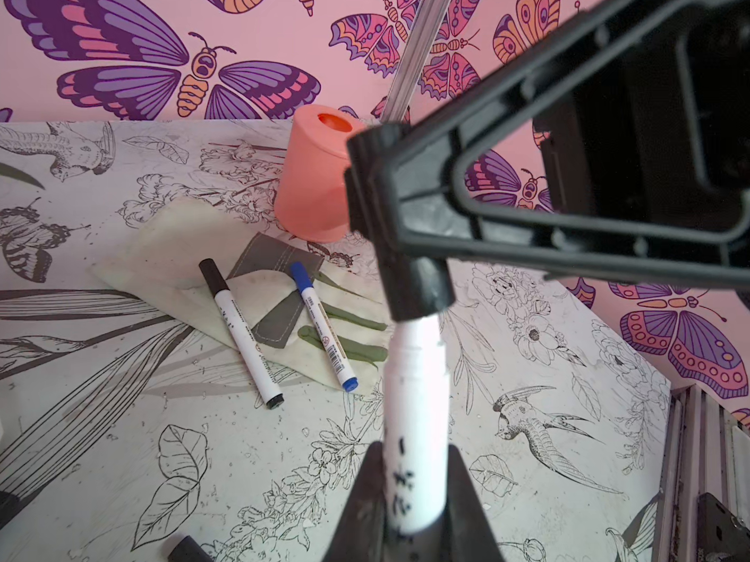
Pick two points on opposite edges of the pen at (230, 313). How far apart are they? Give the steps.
True size ~ 13.7 cm
Edges: (204, 260), (277, 406)
Apparent size = sqrt((277 - 204)**2 + (406 - 260)**2) = 163 px
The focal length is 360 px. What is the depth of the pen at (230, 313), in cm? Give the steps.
Depth = focal length * true size / apparent size = 360 * 13.7 / 163 = 30.3 cm
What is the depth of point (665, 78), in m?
0.069
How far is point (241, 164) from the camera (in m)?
0.472
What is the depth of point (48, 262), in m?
0.286
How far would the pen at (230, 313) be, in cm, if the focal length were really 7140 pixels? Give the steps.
Depth = focal length * true size / apparent size = 7140 * 13.7 / 163 = 600.1 cm
